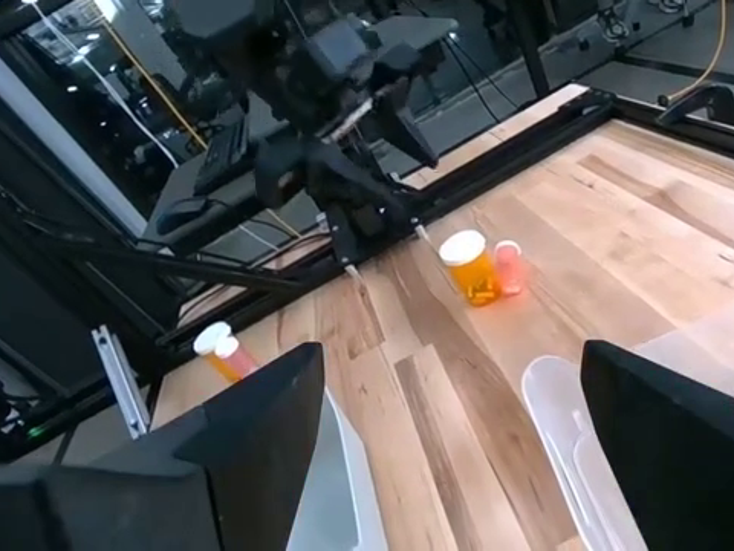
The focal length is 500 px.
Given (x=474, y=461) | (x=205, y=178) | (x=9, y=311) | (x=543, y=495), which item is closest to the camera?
(x=543, y=495)

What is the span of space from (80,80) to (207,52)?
3.43 meters

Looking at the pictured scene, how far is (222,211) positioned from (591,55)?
309.6 centimetres

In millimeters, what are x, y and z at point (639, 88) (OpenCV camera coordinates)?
(1489, -1023, 2551)

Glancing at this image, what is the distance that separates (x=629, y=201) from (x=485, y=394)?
27.2 cm

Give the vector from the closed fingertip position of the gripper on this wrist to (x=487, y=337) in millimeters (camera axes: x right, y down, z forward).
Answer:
(93, 40, 351)

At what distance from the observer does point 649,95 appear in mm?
2449

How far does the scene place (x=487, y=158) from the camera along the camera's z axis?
2.337ft

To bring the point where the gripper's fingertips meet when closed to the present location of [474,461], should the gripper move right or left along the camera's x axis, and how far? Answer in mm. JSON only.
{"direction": "right", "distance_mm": 61}

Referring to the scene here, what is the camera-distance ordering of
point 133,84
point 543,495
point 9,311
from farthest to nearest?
point 133,84 → point 9,311 → point 543,495

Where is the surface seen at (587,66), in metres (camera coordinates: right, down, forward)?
(1.424, -1.344, 3.046)

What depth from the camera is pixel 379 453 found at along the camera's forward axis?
419 millimetres

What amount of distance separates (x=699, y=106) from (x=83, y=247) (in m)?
0.74

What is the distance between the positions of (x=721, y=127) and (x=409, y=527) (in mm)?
508

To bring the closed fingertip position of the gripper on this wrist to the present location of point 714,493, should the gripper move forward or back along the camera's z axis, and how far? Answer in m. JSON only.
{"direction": "back", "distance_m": 0.046}

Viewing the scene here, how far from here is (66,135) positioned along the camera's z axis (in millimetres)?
3136

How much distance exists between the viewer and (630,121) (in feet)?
2.04

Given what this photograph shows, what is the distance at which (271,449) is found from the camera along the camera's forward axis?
78 mm

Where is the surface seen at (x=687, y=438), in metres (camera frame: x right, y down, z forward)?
(0.046, 0.023, 0.067)

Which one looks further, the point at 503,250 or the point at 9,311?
the point at 9,311

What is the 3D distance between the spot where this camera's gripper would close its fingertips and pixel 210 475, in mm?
62

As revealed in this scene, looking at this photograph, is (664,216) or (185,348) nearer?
(664,216)

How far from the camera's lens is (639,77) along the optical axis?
264.3cm

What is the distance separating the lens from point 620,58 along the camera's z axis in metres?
2.97

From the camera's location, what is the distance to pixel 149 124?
10.984ft

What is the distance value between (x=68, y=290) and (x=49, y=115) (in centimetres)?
303.7

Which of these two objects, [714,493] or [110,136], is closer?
[714,493]
